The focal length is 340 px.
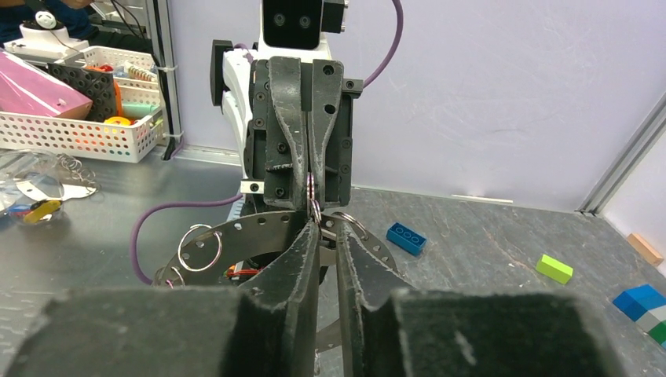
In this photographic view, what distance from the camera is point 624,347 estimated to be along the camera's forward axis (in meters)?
0.50

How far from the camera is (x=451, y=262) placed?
0.59 metres

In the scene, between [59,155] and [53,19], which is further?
[53,19]

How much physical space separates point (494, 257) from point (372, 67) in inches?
16.81

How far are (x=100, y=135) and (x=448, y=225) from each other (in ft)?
2.26

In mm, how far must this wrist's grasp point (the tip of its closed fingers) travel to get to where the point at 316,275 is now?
44

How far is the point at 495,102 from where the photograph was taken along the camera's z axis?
0.71 m

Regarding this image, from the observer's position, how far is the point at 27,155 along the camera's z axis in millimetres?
582

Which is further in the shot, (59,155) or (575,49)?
(575,49)

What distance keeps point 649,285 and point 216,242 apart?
0.72 meters

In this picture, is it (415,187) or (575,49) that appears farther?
(415,187)

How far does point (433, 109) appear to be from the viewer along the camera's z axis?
28.25 inches

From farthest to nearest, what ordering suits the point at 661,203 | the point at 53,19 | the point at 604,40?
the point at 53,19, the point at 661,203, the point at 604,40

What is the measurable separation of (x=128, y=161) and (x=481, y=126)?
0.73 metres

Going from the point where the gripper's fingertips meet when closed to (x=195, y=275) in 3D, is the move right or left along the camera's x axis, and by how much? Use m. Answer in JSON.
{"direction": "left", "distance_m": 0.067}

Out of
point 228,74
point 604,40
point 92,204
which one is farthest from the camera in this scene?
point 604,40

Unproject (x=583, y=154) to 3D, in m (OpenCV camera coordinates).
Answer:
(0.583, -0.082, 0.779)

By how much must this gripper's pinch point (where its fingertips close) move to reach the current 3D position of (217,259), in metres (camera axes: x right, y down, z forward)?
(-0.056, 0.018, 0.021)

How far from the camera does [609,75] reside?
0.67 metres

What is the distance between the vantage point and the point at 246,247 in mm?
173

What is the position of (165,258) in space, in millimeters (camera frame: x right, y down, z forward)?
(-246, 102, 502)

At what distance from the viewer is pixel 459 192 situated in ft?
2.76

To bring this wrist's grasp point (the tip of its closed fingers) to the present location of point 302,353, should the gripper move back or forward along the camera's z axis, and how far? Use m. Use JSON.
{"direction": "back", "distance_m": 0.077}

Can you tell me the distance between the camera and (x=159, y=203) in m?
0.60

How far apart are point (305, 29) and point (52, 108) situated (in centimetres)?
63.6

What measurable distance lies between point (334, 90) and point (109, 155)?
610 mm

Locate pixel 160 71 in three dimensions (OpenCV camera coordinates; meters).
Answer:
(-0.326, -0.225, 0.645)
